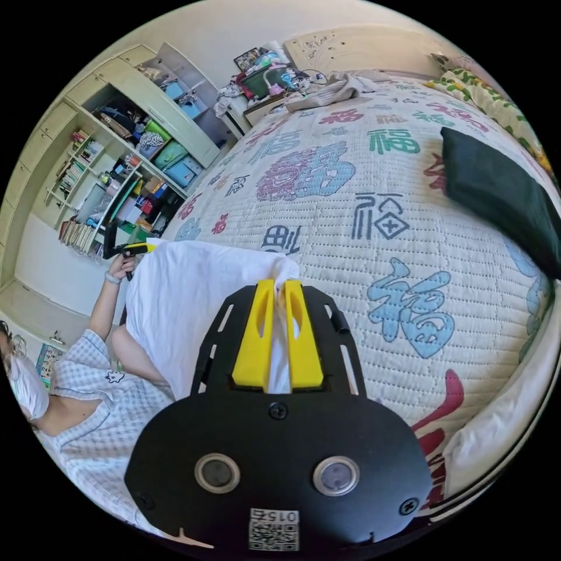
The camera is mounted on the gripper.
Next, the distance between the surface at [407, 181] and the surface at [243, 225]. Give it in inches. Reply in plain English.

Taking depth into account, the surface at [407, 181] and the surface at [243, 225] are 10.3 inches apart.

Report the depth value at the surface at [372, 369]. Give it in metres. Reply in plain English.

Measured from the camera, the surface at [372, 369] is 0.119 metres away.

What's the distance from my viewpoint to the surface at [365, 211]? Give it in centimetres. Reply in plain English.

The distance between the lens and the surface at [365, 211] is 16.9 centimetres.

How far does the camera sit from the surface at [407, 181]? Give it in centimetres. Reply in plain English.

The surface at [407, 181] appears at a camera distance of 15.1 centimetres.

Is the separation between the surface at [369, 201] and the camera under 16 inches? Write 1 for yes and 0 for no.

1

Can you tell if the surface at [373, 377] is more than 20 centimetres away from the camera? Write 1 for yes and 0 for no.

0

